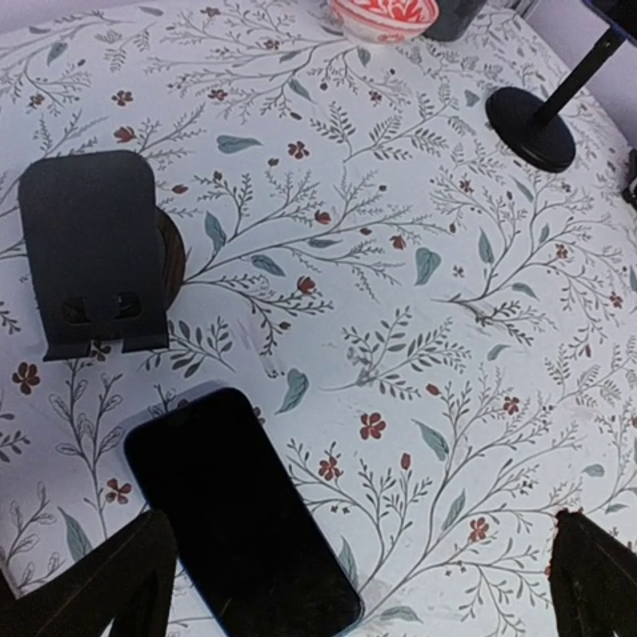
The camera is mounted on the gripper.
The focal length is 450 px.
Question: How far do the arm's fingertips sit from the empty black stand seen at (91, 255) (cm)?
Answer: Approximately 18.0 centimeters.

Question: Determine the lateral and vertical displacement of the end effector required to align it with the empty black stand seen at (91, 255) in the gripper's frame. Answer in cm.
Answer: Left 13.0 centimeters; up 3.0 centimeters.

